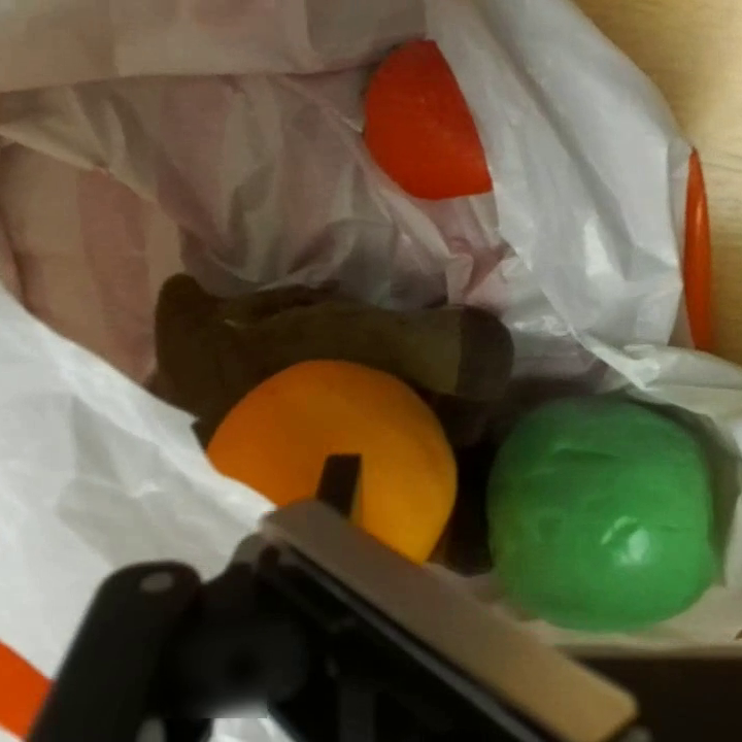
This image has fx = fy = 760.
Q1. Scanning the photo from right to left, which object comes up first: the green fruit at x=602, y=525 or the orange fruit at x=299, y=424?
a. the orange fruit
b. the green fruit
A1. b

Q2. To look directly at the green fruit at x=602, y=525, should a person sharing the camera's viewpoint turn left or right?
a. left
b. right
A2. b

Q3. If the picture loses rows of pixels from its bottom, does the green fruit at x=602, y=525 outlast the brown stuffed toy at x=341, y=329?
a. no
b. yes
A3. a

